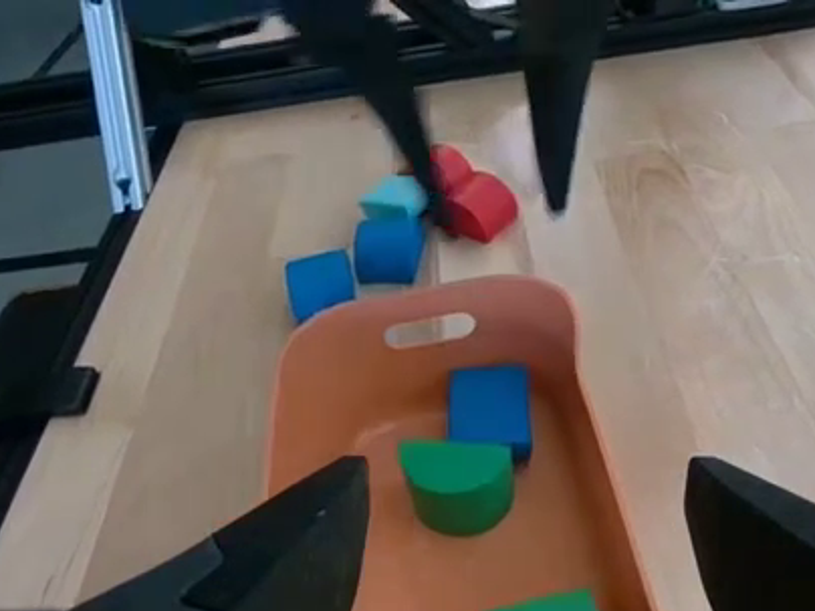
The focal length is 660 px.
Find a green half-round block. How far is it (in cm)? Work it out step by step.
Position in the image: (454, 472)
Endpoints: (410, 487), (513, 487)
Apparent span = 513 - 410 = 103 px
True span ≈ 3.5 cm
Depth = focal length * true span / apparent span = 660 * 3.5 / 103 = 22.4 cm
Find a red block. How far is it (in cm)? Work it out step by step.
Position in the image: (483, 202)
Endpoints: (453, 235), (503, 186)
Apparent span = sqrt((503 - 453)^2 + (235 - 186)^2) = 70 px
True span ≈ 3.6 cm
Depth = focal length * true span / apparent span = 660 * 3.6 / 70 = 33.9 cm
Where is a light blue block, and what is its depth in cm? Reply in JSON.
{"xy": [396, 200], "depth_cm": 34.4}
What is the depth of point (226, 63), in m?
0.476
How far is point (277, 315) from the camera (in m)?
0.324
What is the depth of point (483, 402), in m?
0.241
